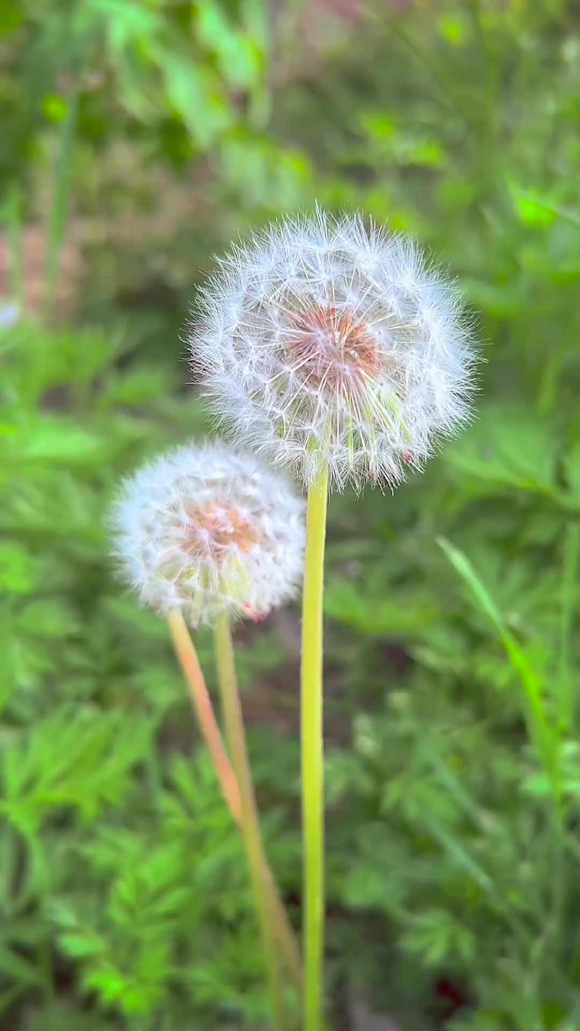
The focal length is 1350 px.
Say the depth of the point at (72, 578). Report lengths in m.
0.373 m
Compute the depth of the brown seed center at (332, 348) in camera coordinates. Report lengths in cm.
20.8 cm
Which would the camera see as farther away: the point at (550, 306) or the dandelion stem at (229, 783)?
the point at (550, 306)
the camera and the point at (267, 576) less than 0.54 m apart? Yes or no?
yes
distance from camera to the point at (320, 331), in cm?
20.9 cm
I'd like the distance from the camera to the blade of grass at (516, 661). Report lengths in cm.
25.2 cm
